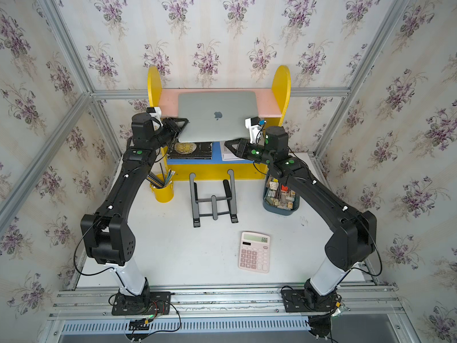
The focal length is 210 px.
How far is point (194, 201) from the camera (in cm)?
94.2
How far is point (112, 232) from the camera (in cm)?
45.3
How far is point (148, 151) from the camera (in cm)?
61.4
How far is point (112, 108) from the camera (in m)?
1.05
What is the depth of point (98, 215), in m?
0.47
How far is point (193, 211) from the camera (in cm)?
94.3
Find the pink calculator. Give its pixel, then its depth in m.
(256, 244), 0.865 m
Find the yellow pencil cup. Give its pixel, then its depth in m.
(165, 194), 1.008 m
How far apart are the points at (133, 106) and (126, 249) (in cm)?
78.3
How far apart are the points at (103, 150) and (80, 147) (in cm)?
19.0
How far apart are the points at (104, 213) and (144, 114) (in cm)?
31.4
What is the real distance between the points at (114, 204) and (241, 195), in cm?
66.8
